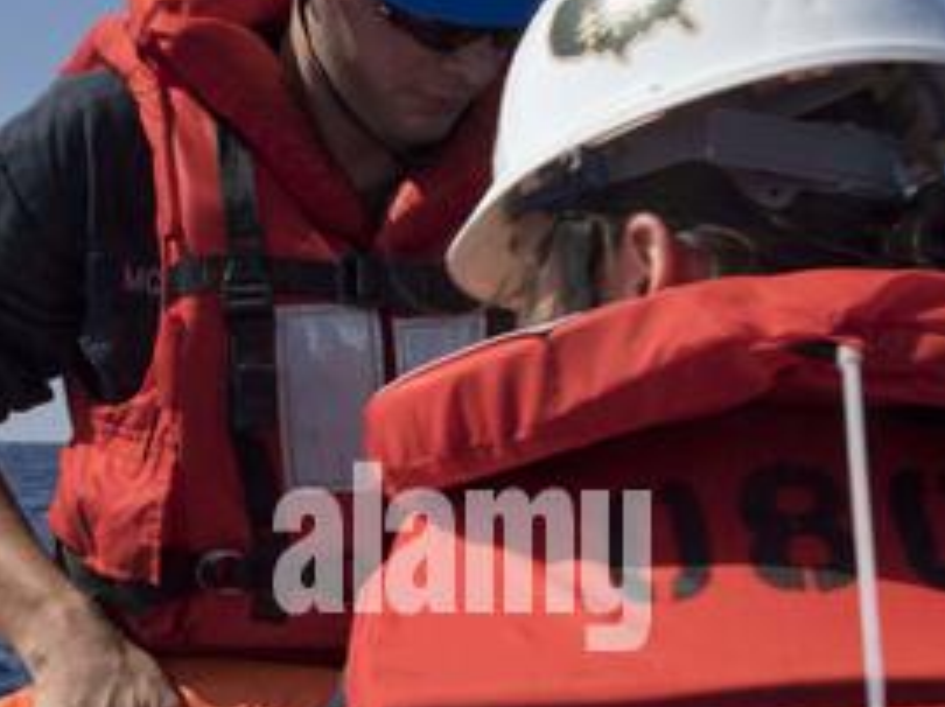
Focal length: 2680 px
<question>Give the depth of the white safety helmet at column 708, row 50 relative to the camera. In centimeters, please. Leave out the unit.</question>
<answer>144</answer>
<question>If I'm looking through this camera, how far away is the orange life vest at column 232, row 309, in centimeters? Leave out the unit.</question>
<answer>198</answer>
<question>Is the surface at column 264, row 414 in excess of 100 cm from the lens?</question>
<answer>Yes.</answer>
